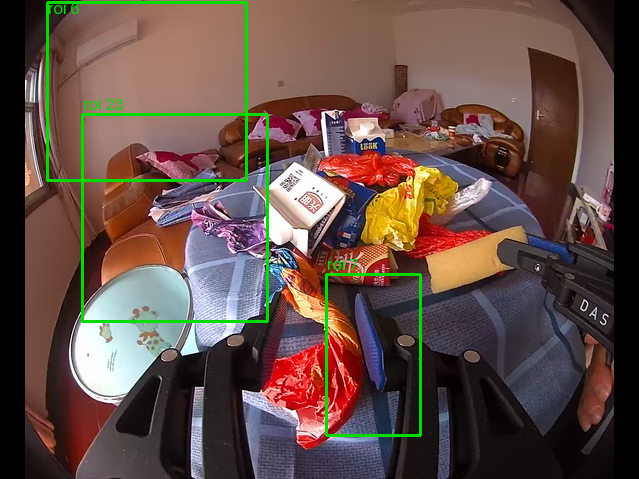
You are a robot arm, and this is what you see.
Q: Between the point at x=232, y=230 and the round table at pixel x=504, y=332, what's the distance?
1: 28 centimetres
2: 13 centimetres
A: 1
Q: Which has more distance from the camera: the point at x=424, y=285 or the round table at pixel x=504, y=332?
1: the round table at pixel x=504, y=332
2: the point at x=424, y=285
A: 2
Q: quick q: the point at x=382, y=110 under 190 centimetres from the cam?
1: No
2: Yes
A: 1
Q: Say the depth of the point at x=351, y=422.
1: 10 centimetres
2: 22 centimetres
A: 1
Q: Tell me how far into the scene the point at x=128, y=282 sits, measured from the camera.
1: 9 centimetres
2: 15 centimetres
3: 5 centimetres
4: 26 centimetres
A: 4
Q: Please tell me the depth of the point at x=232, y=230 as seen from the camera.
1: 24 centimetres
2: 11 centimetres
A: 1
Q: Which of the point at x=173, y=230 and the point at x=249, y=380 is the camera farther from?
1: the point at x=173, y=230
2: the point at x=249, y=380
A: 1
